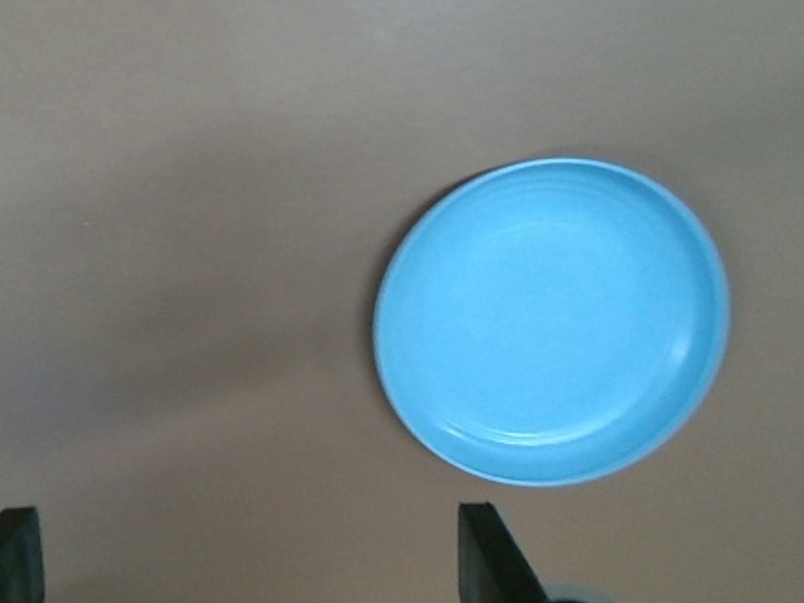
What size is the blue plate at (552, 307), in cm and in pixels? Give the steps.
True size ≈ 19.7 cm
Opposite edges: (375, 322), (728, 322)
Apparent size = 728 - 375 = 353 px
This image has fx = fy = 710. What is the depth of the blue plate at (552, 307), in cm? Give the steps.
Distance from the camera = focal length · true size / apparent size = 710 · 19.7 / 353 = 39.6 cm
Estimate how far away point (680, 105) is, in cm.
39.0
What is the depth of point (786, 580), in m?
0.458
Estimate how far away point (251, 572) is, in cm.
47.2
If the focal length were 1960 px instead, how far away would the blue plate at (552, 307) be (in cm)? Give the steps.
Distance from the camera = focal length · true size / apparent size = 1960 · 19.7 / 353 = 109.4 cm
